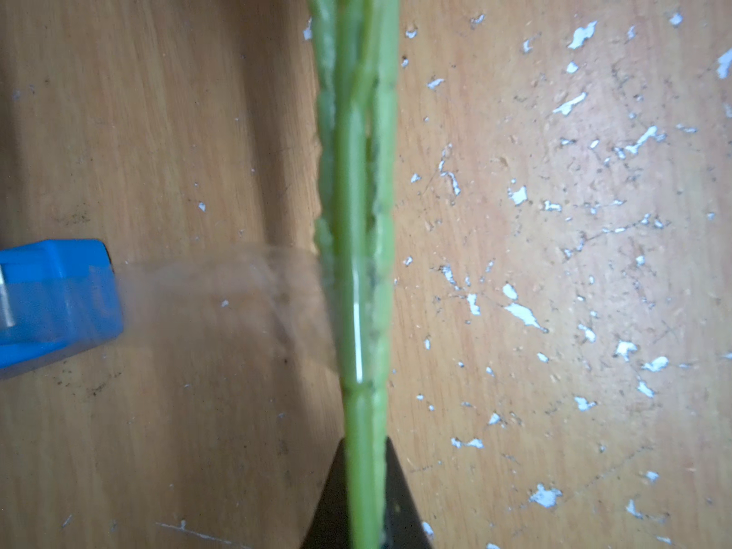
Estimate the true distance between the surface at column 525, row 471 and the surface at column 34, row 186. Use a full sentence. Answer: The direct distance between the surface at column 525, row 471 and the surface at column 34, row 186 works out to 29.1 cm.
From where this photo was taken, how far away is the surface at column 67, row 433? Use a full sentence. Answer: As far as I can tell, the surface at column 67, row 433 is 17.4 cm from the camera.
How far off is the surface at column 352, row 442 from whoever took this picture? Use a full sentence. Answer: The distance from the camera to the surface at column 352, row 442 is 6.2 cm.
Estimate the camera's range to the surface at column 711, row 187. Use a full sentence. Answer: The range from the camera to the surface at column 711, row 187 is 11.8 cm.
